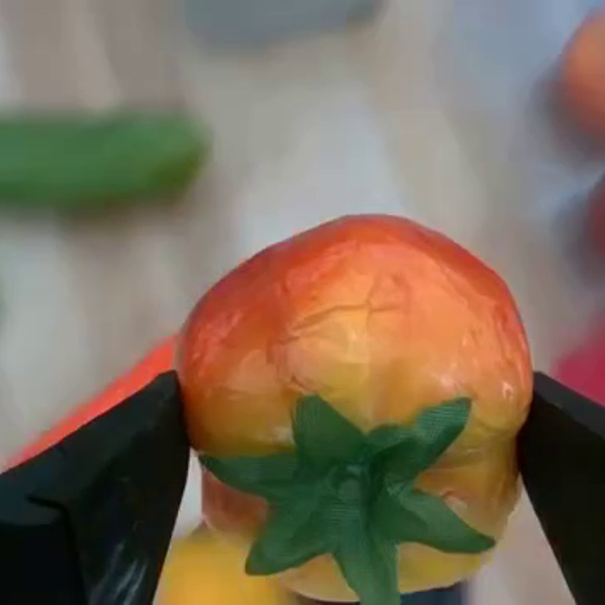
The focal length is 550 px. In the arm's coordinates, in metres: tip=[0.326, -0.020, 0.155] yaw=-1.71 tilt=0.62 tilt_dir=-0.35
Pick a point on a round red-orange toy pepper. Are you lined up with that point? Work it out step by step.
Round red-orange toy pepper: at (353, 395)
Spot straight below the gripper: (350, 397)
Gap right in the image ~ -0.005 m
Gap up in the image ~ -0.002 m
Image right, in the arm's axes = (cos(yaw), sin(yaw)) = (cos(-1.71), sin(-1.71)) = (-0.139, -0.990)
Image up, in the arm's axes = (-sin(yaw), cos(yaw)) = (0.990, -0.139)
Move = gap right * image right + gap up * image up = -0.005 * (-0.139, -0.990) + (-0.002) * (0.990, -0.139) = (-0.001, 0.005) m
Goal = tip + move = (0.326, -0.020) + (-0.001, 0.005) = (0.325, -0.015) m
Distance to move = sqrt((-0.001)**2 + 0.005**2) = 0.005 m
Lined up (within 0.02 m)? 0.005 < 0.02, so yes
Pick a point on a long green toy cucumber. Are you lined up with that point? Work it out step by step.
Long green toy cucumber: at (7, 158)
Spot straight below the gripper: (350, 397)
Gap right in the image ~ -0.117 m
Gap up in the image ~ 0.106 m
Image right, in the arm's axes = (cos(yaw), sin(yaw)) = (cos(-1.71), sin(-1.71)) = (-0.139, -0.990)
Image up, in the arm's axes = (-sin(yaw), cos(yaw)) = (0.990, -0.139)
Move = gap right * image right + gap up * image up = -0.117 * (-0.139, -0.990) + 0.106 * (0.990, -0.139) = (0.121, 0.101) m
Goal = tip + move = (0.326, -0.020) + (0.121, 0.101) = (0.447, 0.081) m
Distance to move = sqrt(0.121**2 + 0.101**2) = 0.158 m
Lined up (within 0.02 m)? 0.158 >= 0.02, so no
